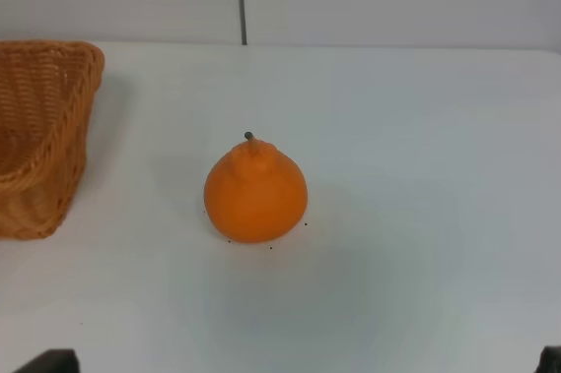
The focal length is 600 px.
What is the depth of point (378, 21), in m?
0.69
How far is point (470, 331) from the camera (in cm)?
44.1
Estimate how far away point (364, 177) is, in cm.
55.2
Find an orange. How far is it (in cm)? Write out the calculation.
Location: (255, 192)
Edge pixels: (219, 231), (290, 159)
Apparent size = sqrt((290 - 219)**2 + (231 - 159)**2) = 101 px
Physical size ~ 8.1 cm
Depth = focal length * physical size / apparent size = 600 * 8.1 / 101 = 48.1 cm
